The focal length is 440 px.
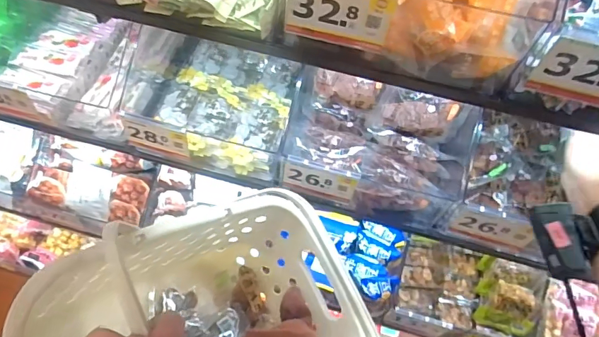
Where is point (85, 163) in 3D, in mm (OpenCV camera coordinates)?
(-373, -9, 739)

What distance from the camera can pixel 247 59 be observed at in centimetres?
72.5

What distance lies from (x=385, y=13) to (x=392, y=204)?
273 millimetres

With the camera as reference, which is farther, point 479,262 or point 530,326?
point 479,262

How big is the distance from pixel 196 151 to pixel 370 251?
1.098ft

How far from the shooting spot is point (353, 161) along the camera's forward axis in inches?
22.33

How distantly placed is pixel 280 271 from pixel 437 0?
1.241 feet

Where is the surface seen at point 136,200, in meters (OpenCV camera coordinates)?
(-0.284, 0.056, 0.739)

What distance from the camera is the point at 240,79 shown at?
0.706 meters

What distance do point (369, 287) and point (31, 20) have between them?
69.8 cm

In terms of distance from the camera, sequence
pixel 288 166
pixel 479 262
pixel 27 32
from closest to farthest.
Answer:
pixel 288 166, pixel 27 32, pixel 479 262

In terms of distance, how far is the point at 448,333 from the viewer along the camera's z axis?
0.745m

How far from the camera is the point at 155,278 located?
540mm

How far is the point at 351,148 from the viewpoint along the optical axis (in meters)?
0.577

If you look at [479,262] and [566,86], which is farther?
[479,262]

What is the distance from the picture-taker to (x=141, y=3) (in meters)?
0.442

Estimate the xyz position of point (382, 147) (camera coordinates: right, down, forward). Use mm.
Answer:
(110, -28, 595)

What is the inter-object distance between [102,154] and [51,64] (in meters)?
0.165

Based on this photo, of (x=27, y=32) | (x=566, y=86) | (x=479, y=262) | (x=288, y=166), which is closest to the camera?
(x=566, y=86)

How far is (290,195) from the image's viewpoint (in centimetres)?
54.1

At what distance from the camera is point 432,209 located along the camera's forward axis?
59.5 centimetres

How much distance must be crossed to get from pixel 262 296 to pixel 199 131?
0.806ft

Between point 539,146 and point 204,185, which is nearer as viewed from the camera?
point 539,146
